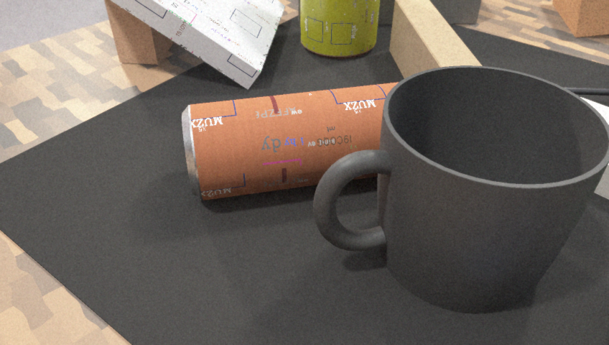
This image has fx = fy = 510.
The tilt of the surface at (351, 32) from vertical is 0°.
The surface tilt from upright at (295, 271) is 90°.
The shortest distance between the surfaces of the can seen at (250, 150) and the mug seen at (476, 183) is 4 mm.
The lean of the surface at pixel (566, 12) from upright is 10°.
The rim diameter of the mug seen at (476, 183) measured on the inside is 87 mm.
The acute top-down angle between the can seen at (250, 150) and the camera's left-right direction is 12°.
